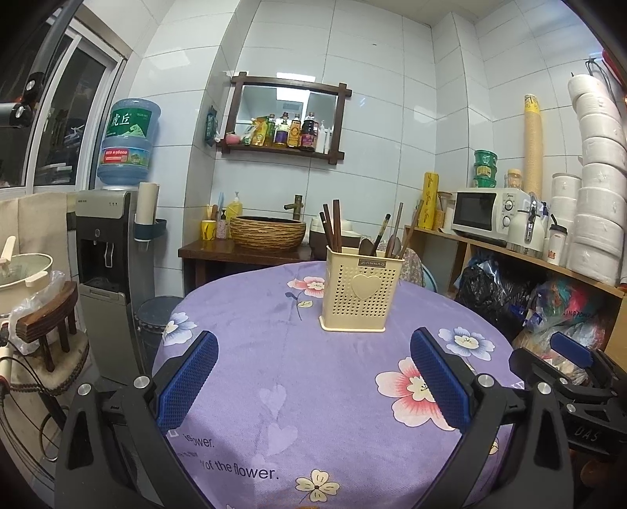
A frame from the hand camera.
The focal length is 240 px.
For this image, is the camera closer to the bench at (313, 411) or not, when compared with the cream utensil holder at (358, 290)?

Yes

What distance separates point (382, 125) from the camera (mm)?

Close to 1364 mm.

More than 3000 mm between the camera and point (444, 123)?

No

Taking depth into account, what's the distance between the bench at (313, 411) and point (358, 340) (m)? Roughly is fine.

They're about 0.20 m apart.

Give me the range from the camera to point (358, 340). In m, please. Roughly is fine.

The camera is 0.42 m from point (358, 340).

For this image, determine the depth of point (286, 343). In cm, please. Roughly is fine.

Looks like 38 cm.

